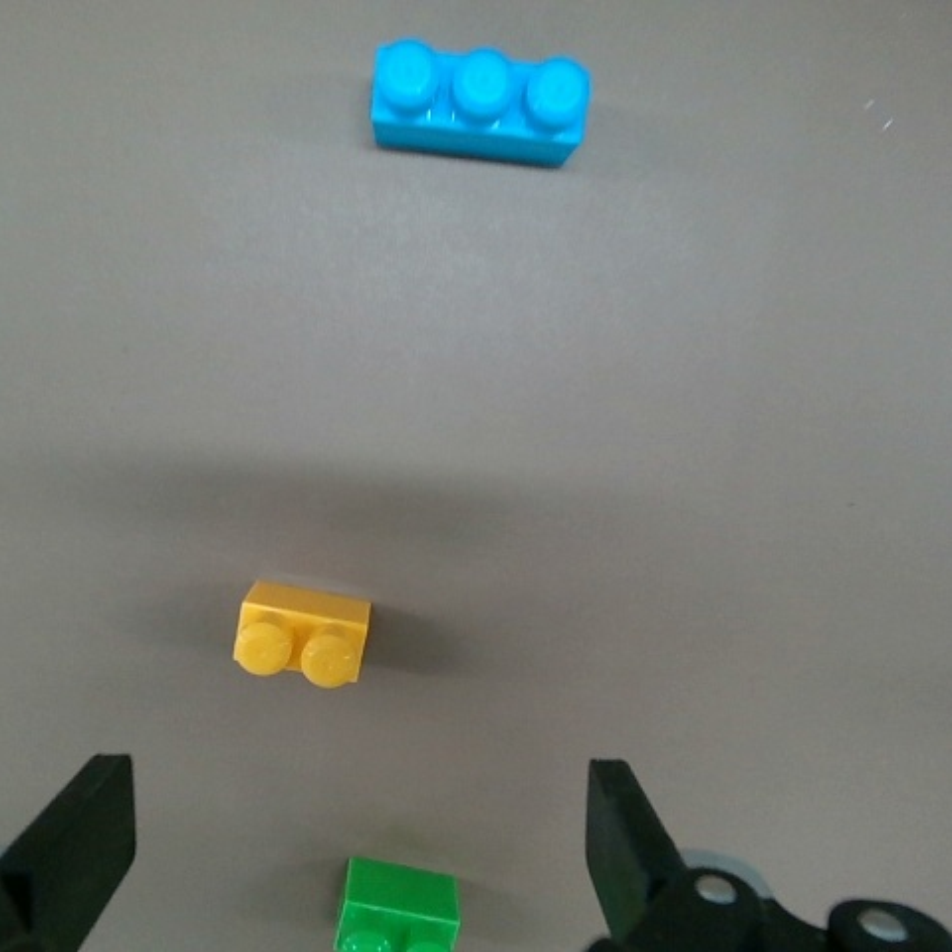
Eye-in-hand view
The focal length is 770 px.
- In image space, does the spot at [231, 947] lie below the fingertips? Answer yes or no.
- Yes.
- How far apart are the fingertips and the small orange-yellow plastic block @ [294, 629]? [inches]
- 8.4 inches.
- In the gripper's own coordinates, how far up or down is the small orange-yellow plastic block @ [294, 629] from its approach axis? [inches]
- Down by 1.0 inches.
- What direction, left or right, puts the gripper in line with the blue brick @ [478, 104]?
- Right.
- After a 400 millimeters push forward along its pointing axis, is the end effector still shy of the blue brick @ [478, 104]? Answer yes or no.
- No.
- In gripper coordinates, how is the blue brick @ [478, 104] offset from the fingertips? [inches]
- Right by 1.5 inches, up by 8.2 inches and forward by 7.0 inches.
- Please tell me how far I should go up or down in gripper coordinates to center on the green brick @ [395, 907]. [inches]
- Down by 7.2 inches.
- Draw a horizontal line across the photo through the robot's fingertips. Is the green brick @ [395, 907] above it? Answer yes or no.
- No.
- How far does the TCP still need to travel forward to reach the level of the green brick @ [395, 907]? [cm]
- 22.7 centimeters.
